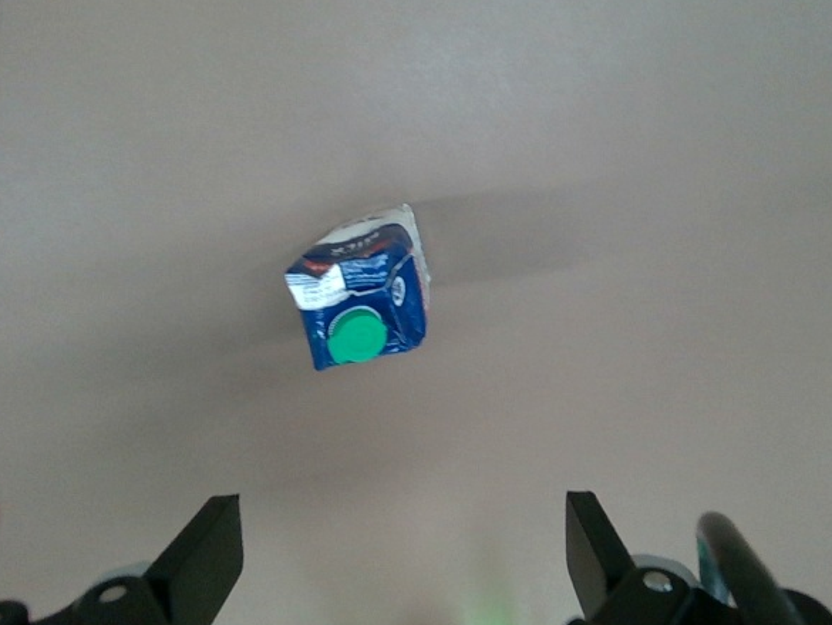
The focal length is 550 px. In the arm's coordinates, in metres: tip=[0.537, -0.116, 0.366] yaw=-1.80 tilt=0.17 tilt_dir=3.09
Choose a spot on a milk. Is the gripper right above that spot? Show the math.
Milk: pixel (361, 309)
Going straight down, the gripper lands at: (409, 311)
Offset right in the picture ~ -0.028 m
Offset up in the picture ~ 0.009 m
Picture right, in the arm's axes = (cos(yaw), sin(yaw)) = (cos(-1.80), sin(-1.80)) = (-0.227, -0.974)
Picture up, in the arm's axes = (-sin(yaw), cos(yaw)) = (0.974, -0.227)
Move = offset right * picture right + offset up * picture up = -0.028 * (-0.227, -0.974) + 0.009 * (0.974, -0.227) = (0.015, 0.025) m
Target = tip + move = (0.537, -0.116) + (0.015, 0.025) = (0.552, -0.091) m
Length of the move = sqrt(0.015**2 + 0.025**2) = 0.029 m
Lined up (within 0.02 m)? 0.029 >= 0.02, so no
